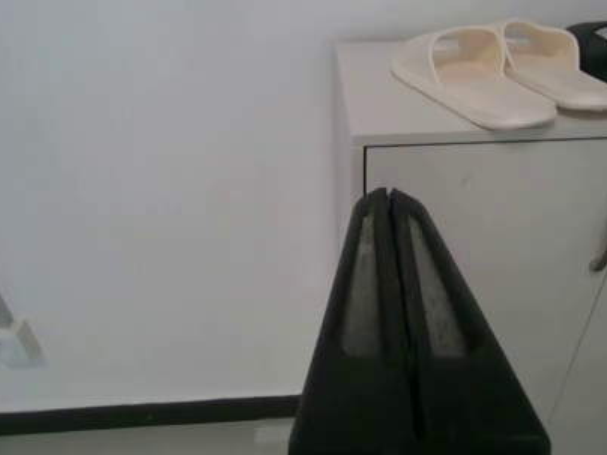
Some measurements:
**Question:** Which is farther away in this picture, the spot at column 301, row 63 or the spot at column 27, row 386?
**Answer:** spot at column 27, row 386

**Question:** Which is farther out, the spot at column 498, row 251 or the spot at column 263, row 301?
**Answer:** spot at column 263, row 301

**Question:** How much distance separates the camera from the spot at column 248, row 47 (mm)? Digits only.
**Answer:** 572

**Question:** How far do you reckon the spot at column 568, row 42 is from the spot at column 532, row 66 (mm)? Digits only.
**Answer:** 50

**Question:** the depth at the spot at column 568, row 42 (mm)? Digits only.
**Answer:** 423

**Question:** Straight-line distance, the spot at column 27, row 386 to the spot at column 301, row 63 (mm)? Digits only.
**Answer:** 719

